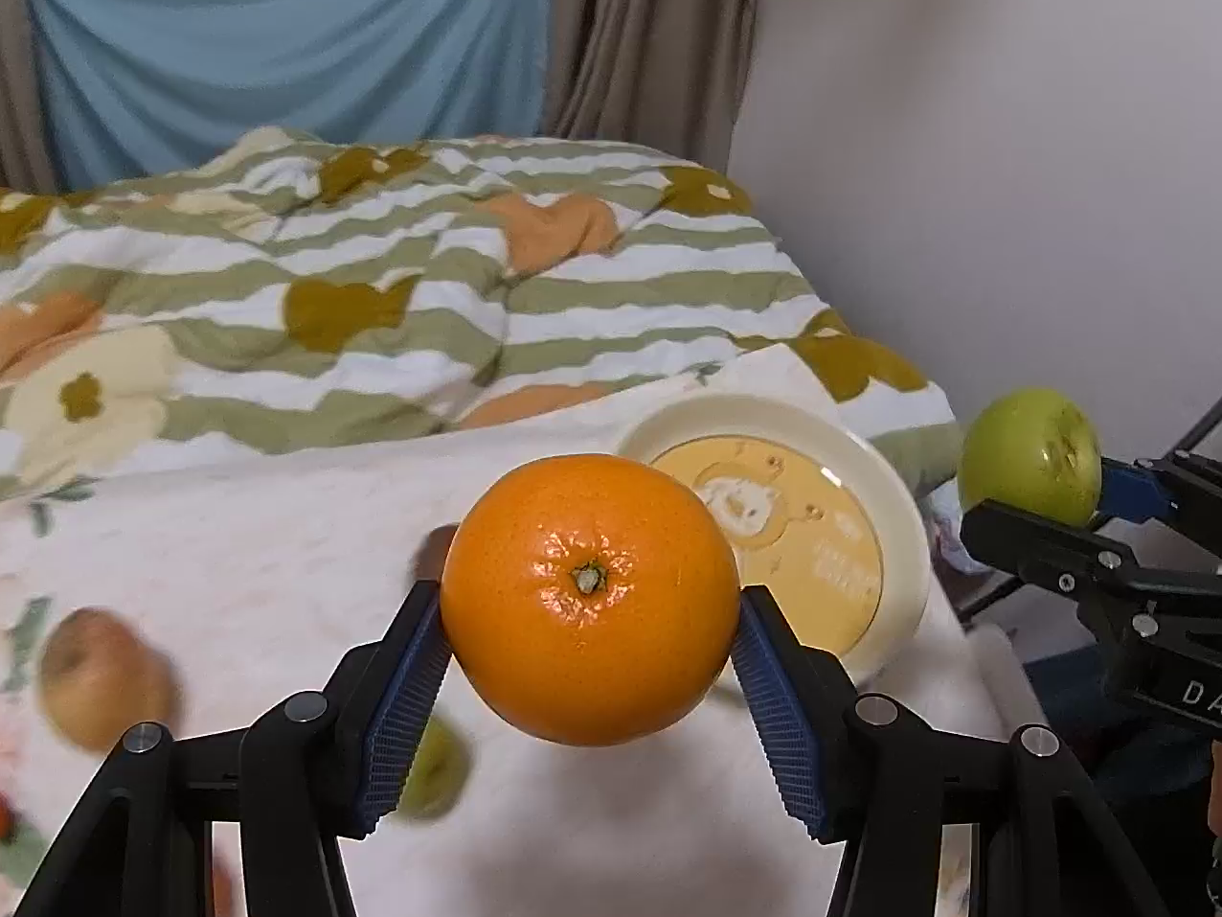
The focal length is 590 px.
Someone faces the lens and wants the smaller green apple at (1030, 455). Starting from the orange at (589, 576), which way should they reach, their left or right? Answer: left
If you sort the smaller green apple at (1030, 455) and the orange at (589, 576) by x ascending, which is at index 0, the smaller green apple at (1030, 455) or the orange at (589, 576)? Answer: the orange
